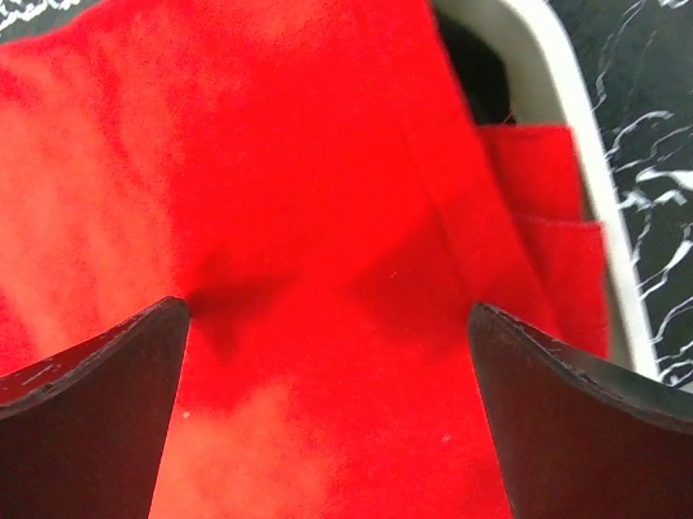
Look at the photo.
Tell me the sideways offset of the red cloth located at <243, 139> relative to the end effector. 24 mm to the left.
Suppose you drive the end effector forward by 80 mm. Would you still come up short of the red cloth located at <243, 139>? No.
